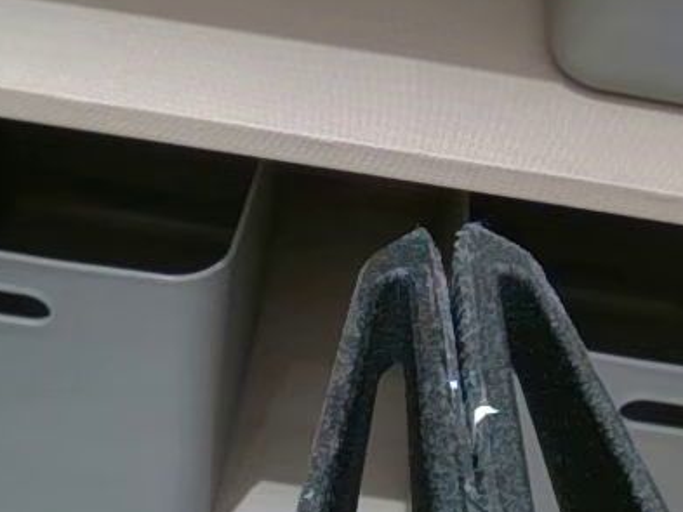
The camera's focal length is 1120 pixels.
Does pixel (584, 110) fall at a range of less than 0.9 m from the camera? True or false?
True

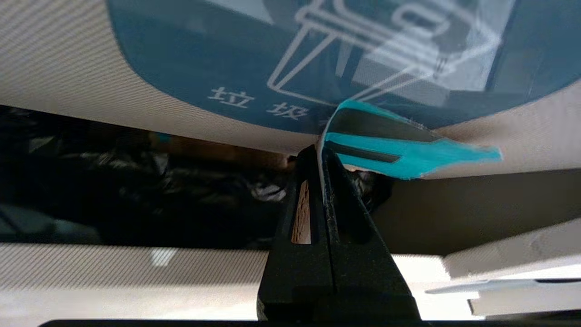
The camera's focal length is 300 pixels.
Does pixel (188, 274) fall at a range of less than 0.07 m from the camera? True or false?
False

